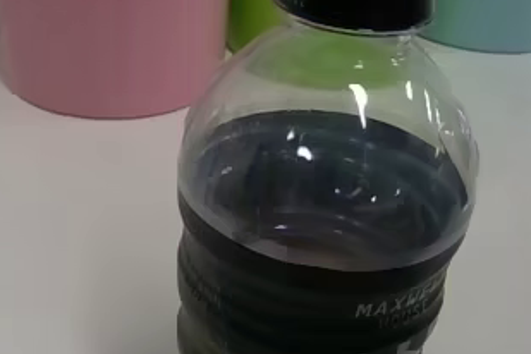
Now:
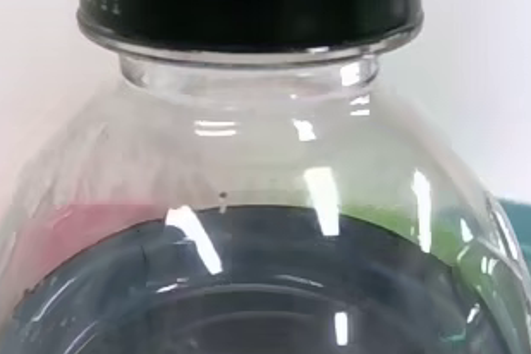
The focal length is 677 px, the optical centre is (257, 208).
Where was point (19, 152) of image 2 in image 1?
out of view
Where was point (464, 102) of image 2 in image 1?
out of view
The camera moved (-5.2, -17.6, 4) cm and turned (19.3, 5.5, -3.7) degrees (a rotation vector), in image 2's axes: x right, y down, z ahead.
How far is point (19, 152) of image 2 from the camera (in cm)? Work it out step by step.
Match in image 1: out of view, so can't triangulate
Depth by eye ~ 41.8 cm
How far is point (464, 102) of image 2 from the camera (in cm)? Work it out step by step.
Match in image 1: out of view, so can't triangulate
Depth by eye ~ 59.1 cm
